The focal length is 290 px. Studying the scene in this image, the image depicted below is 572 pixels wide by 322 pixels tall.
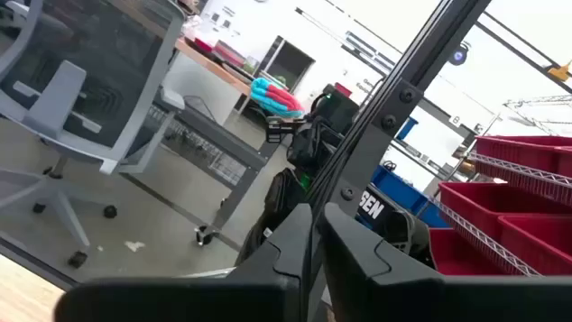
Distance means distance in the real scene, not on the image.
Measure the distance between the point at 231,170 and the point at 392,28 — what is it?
1718mm

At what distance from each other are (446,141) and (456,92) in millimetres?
444

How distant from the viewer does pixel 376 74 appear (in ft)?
7.518

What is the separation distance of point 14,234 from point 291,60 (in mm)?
1958

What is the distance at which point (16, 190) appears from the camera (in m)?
1.314

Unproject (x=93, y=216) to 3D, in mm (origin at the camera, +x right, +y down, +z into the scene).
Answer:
(-987, 287, 1491)

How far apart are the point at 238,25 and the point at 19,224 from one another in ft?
6.173

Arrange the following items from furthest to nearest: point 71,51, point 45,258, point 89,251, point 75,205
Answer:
point 75,205, point 89,251, point 45,258, point 71,51

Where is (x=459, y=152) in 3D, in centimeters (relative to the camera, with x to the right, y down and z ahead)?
(151.3, -7.1, 251.7)

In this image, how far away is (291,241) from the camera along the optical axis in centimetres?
7.1

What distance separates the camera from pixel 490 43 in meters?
2.484

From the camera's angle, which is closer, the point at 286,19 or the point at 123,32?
the point at 123,32

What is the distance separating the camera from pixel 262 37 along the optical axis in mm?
2321

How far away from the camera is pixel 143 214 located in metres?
1.732

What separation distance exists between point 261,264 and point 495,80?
3.148 metres

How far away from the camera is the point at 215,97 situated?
7.981ft

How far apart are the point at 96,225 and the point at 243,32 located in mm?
1711

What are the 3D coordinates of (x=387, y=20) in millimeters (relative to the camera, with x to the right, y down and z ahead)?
(778, -1079, 2230)

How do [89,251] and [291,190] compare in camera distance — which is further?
[89,251]

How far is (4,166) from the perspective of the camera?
1421 mm

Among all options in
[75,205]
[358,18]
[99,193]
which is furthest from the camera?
[358,18]

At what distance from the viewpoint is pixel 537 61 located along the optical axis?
95.26 inches
